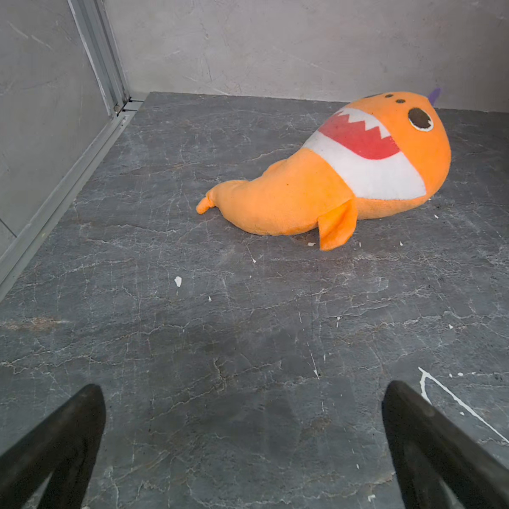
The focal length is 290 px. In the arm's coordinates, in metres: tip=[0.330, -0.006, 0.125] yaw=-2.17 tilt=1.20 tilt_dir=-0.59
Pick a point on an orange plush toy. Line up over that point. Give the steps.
Orange plush toy: pixel (367, 168)
Spot straight below the gripper: (248, 456)
Offset right in the picture: about 0.099 m
Offset up in the picture: about 0.165 m
Picture right, in the arm's axes = (cos(yaw), sin(yaw)) = (cos(-2.17), sin(-2.17)) = (-0.564, -0.826)
Picture up, in the arm's axes = (-sin(yaw), cos(yaw)) = (0.826, -0.564)
Move = offset right * picture right + offset up * picture up = 0.099 * (-0.564, -0.826) + 0.165 * (0.826, -0.564) = (0.080, -0.175) m
New position = tip + move = (0.330, -0.006) + (0.080, -0.175) = (0.410, -0.181) m
Distance to move = sqrt(0.080^2 + (-0.175)^2) = 0.192 m
Already lined up (within 0.02 m)? 0.192 >= 0.02, so no
